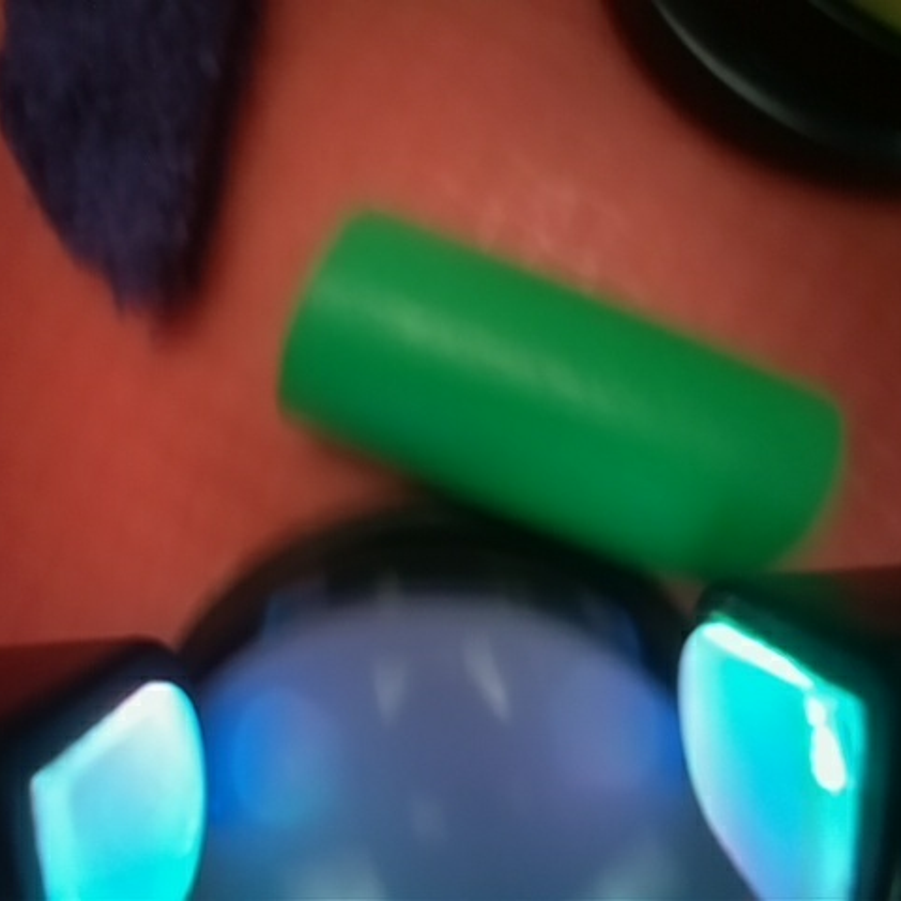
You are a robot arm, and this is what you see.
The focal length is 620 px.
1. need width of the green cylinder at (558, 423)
2.8 cm
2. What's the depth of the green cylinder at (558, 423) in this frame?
7.0 cm
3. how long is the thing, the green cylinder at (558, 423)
6.4 cm
